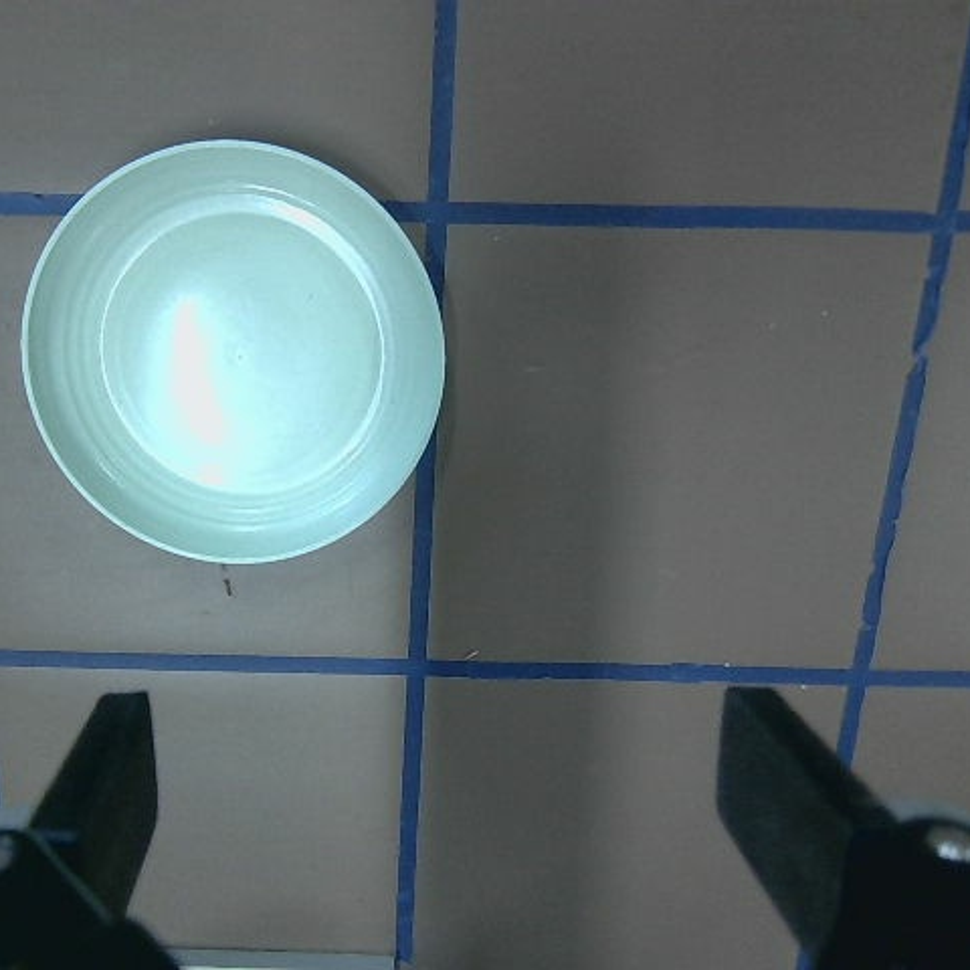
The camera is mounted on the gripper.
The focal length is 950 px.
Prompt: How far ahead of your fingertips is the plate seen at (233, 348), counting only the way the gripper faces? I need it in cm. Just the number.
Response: 31.6

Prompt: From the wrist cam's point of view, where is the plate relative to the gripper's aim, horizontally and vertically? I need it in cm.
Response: left 8.4, up 4.0

